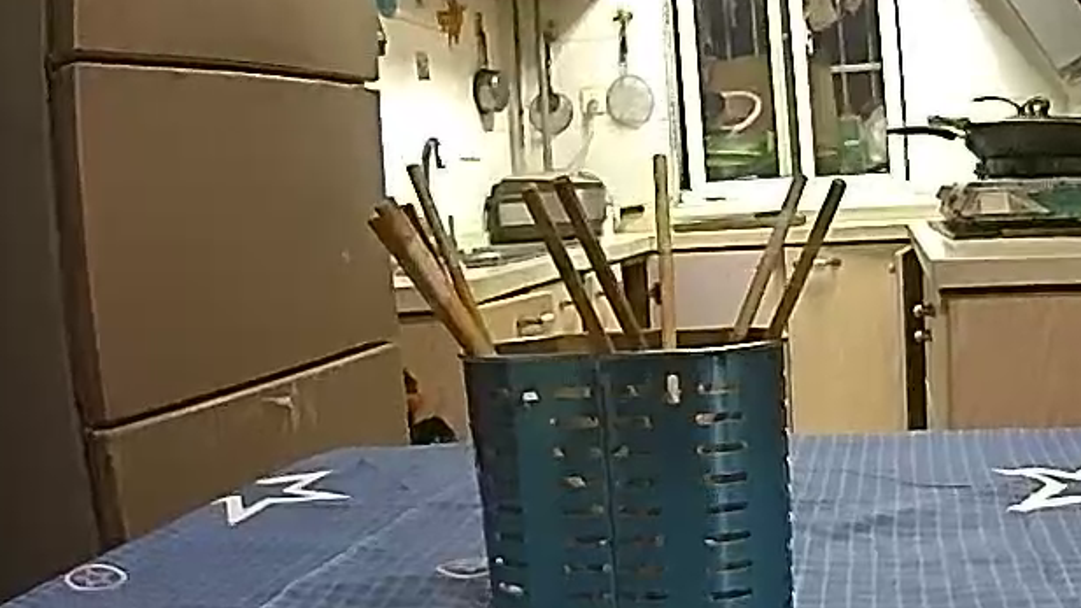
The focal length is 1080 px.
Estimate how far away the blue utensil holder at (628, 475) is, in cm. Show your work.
Real size: about 14.1 cm
Edge pixels: (483, 499), (789, 488)
Size in pixels = sqrt((789 - 483)^2 + (499 - 488)^2) = 306 px
Distance = focal length * real size / size in pixels = 1080 * 14.1 / 306 = 49.8 cm
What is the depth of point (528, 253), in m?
2.642
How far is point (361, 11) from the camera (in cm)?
134.5
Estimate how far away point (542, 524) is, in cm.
48.9
